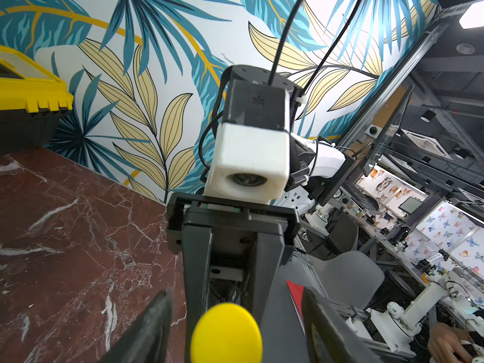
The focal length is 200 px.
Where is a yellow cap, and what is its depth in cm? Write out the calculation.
Pixel: (226, 341)
Edge pixels: (193, 332), (260, 332)
Apparent size = 260 - 193 = 67 px
Real size ~ 2.4 cm
Depth = focal length * real size / apparent size = 200 * 2.4 / 67 = 7.2 cm
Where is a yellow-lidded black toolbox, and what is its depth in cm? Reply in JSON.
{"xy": [8, 100], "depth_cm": 39.6}
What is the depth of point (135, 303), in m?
0.401
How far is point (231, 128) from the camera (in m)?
0.085
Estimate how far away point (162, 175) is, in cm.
72.2
